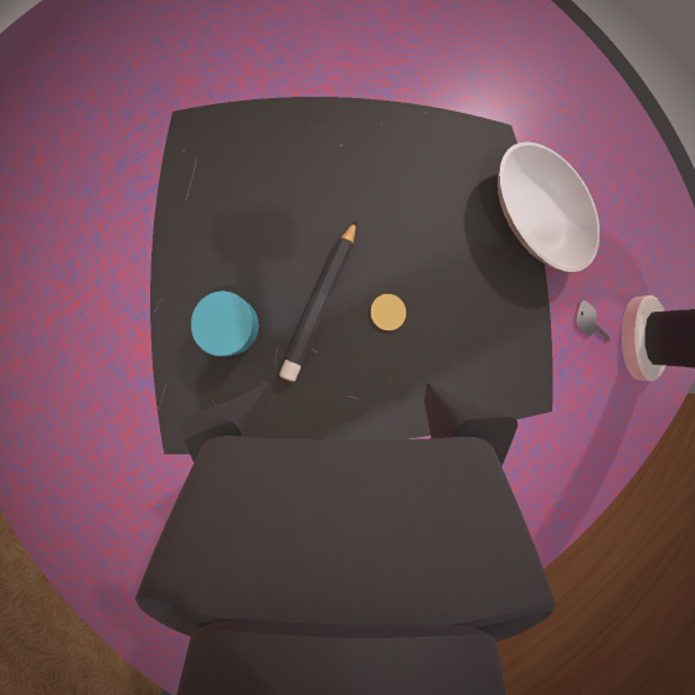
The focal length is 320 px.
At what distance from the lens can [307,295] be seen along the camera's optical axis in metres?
0.20

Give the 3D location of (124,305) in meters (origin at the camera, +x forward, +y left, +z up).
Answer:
(0.178, 0.149, 0.028)

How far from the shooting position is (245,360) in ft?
0.62

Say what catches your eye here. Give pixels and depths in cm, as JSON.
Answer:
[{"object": "coin", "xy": [387, 312], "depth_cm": 20.1}, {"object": "bowl", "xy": [549, 206], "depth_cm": 21.9}, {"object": "cylinder", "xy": [224, 324], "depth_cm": 16.4}, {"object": "key", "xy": [587, 320], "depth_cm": 22.6}]

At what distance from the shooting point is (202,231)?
18.6 cm

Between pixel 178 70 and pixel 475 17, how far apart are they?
34.9cm

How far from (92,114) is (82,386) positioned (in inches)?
9.42

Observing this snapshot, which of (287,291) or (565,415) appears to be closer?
(287,291)

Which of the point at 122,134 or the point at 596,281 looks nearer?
the point at 122,134

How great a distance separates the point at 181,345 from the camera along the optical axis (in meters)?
0.18

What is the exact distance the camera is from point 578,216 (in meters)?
0.21

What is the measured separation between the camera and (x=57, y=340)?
16.9 cm

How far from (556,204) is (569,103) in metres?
0.18

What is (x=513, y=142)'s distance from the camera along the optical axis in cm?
21.9

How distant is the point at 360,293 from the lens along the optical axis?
0.20 m

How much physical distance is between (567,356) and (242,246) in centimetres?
26.4

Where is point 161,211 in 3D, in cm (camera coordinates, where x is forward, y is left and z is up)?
(18.1, 12.7, 9.3)

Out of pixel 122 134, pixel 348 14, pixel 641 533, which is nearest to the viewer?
pixel 122 134
